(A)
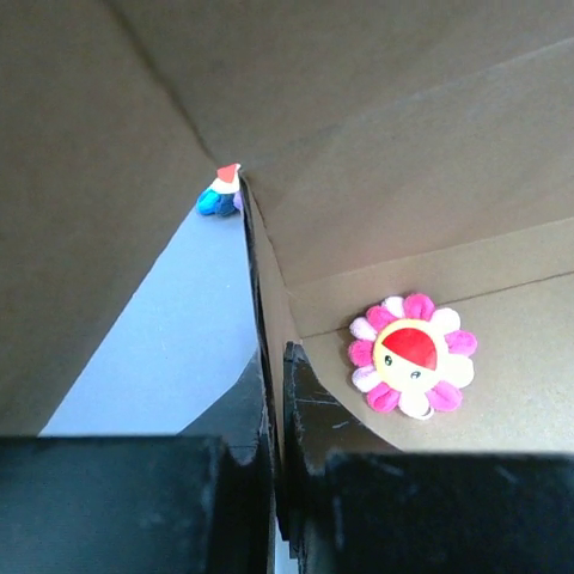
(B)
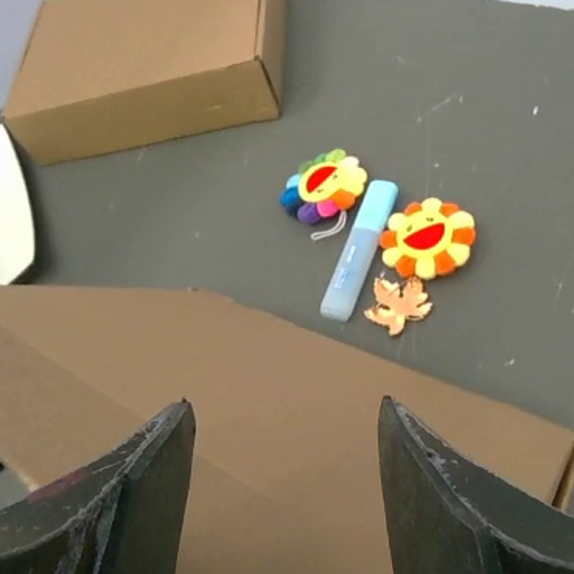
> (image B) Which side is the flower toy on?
Right
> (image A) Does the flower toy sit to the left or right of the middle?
Right
